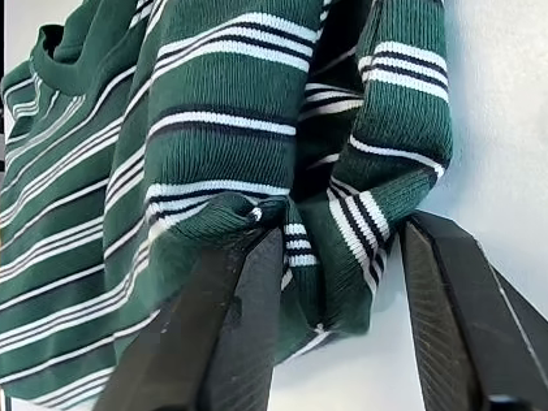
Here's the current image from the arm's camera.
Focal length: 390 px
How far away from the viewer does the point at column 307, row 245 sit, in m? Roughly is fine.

roughly 0.10 meters

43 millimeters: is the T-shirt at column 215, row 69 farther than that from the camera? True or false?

true

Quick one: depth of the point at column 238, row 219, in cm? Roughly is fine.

roughly 10 centimeters

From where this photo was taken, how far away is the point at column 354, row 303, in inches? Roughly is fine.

roughly 4 inches

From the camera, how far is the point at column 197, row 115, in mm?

roughly 103 millimeters

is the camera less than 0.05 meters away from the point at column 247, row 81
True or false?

false

